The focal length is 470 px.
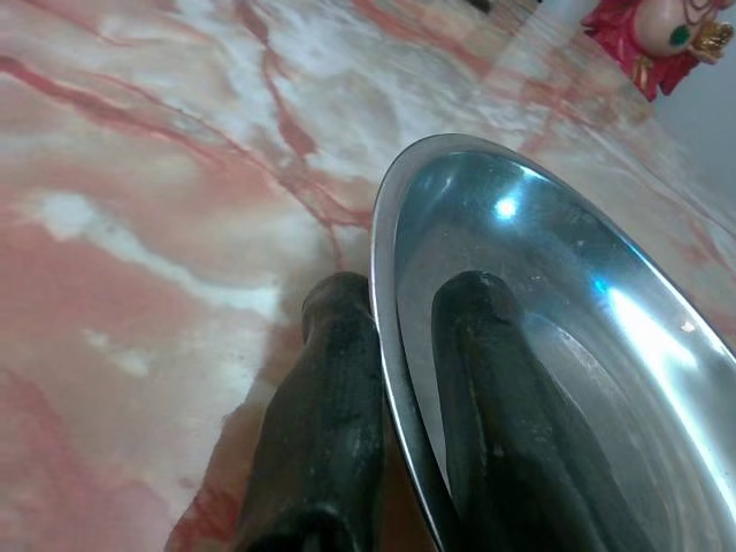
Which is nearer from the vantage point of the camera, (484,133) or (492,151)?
(492,151)

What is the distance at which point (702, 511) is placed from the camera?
0.522 feet

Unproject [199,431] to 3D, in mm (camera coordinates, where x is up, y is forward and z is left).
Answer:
(-36, 106, 39)

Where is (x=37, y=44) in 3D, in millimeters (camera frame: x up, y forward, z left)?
(79, 158, 114)

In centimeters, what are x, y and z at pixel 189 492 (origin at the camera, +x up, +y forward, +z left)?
(-4.6, 9.8, 3.9)

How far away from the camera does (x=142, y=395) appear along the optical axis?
0.105 meters

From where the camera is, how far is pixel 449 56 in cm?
35.9

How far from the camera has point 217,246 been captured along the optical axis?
0.465 feet

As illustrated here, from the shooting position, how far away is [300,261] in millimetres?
154

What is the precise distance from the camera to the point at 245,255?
0.144m

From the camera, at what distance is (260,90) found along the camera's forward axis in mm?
206

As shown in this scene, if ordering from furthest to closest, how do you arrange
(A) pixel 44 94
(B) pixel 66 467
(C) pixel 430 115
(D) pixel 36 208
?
(C) pixel 430 115, (A) pixel 44 94, (D) pixel 36 208, (B) pixel 66 467

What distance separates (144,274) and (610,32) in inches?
47.43

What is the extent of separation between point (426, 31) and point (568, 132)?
14.4 centimetres

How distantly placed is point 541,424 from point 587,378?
0.135 metres

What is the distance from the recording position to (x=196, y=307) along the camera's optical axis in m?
0.125

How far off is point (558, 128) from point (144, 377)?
37.2 cm

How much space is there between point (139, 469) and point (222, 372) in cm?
2.9

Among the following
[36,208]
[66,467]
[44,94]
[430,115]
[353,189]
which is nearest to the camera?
[66,467]

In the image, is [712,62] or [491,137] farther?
[712,62]

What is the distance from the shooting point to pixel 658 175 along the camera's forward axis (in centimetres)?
44.4

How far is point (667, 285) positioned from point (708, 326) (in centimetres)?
2.3

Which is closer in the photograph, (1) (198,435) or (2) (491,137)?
(1) (198,435)
